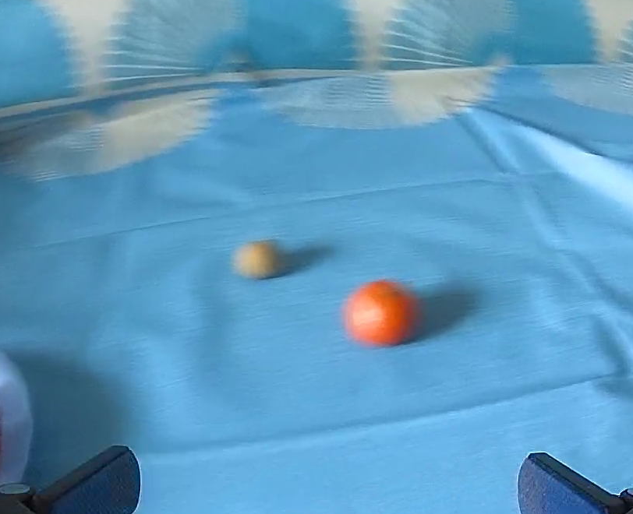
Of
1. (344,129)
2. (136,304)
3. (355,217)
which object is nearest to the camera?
(136,304)

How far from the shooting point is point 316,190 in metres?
0.46

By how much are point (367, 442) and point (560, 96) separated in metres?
0.47

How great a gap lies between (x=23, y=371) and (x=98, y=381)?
0.188 ft

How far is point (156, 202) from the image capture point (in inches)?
18.36

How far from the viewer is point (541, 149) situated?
48.0 centimetres

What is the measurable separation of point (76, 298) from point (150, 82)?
301 mm

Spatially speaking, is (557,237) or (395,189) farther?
(395,189)

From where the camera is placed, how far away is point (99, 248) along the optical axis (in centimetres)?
42.2

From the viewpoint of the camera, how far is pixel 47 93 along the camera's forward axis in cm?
57.7

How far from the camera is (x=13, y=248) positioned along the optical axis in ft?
1.43

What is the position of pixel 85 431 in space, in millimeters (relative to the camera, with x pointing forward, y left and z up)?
(283, 124, -90)

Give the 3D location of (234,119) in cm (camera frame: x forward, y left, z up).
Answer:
(56.9, 8.2, 13.8)

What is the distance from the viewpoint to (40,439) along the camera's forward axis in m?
0.28

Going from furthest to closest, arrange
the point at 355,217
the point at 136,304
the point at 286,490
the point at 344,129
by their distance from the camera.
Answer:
the point at 344,129, the point at 355,217, the point at 136,304, the point at 286,490

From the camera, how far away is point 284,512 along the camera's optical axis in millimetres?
239

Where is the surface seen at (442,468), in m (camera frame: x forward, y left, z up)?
(0.250, -0.058, -0.096)

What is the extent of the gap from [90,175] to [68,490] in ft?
1.55

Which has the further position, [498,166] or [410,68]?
[410,68]

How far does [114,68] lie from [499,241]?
0.43m

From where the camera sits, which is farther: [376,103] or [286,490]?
[376,103]

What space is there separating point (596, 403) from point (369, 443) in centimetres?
12.0

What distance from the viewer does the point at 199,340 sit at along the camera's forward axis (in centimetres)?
33.4
